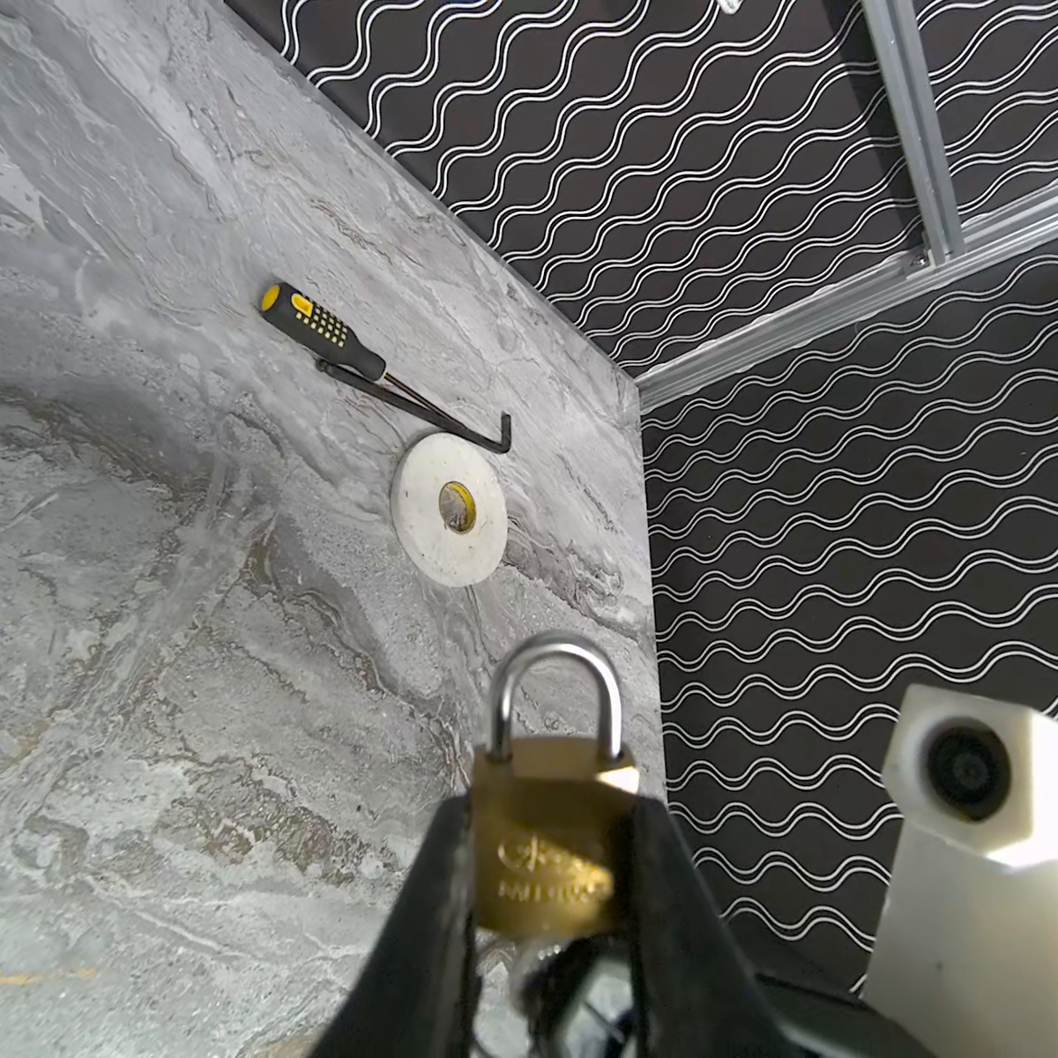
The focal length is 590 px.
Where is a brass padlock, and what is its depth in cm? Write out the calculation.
Location: (551, 784)
Edge pixels: (473, 777), (635, 796)
Apparent size = √((635 - 473)² + (796 - 777)²) = 163 px
Real size ≈ 2.4 cm
Depth = focal length · real size / apparent size = 590 · 2.4 / 163 = 8.7 cm
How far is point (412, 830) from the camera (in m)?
0.392
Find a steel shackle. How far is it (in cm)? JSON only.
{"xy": [599, 663], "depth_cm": 8.9}
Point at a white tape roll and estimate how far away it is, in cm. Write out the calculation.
Location: (445, 494)
Edge pixels: (449, 434), (449, 585)
Apparent size = 585 - 434 = 151 px
Real size ≈ 11.9 cm
Depth = focal length · real size / apparent size = 590 · 11.9 / 151 = 46.5 cm
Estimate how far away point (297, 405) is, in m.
0.404
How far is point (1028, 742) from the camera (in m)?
0.130
